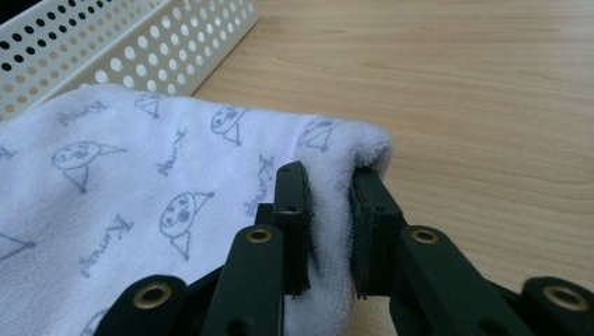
Verify: the printed towel at (139, 203) has smaller depth from the camera than the spot at pixel (341, 294).
Answer:
No
Ranking the spot at pixel (356, 38) and the spot at pixel (572, 56) by distance from the camera, which comes out farther?
Answer:
The spot at pixel (356, 38)
Depth-wise, which is further back, the spot at pixel (529, 164) or the spot at pixel (337, 175)?
Answer:
The spot at pixel (529, 164)
Which one's nearer, the spot at pixel (392, 174) or the spot at pixel (100, 200)?
Answer:
The spot at pixel (100, 200)
From the printed towel at (139, 203), how far is the spot at pixel (529, 164) in inches?
Answer:
8.0 inches
